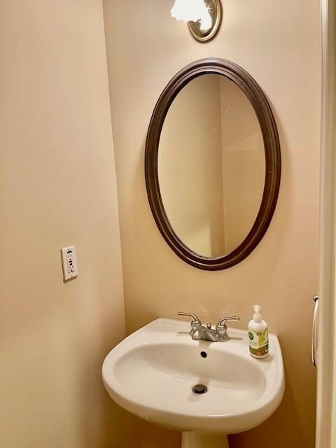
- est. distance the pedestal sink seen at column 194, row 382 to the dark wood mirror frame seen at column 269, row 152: 82cm
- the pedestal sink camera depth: 159cm
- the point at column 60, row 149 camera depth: 150cm
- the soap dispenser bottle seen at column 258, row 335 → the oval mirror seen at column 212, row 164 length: 61cm
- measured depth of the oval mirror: 164cm
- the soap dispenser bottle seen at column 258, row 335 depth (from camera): 148cm
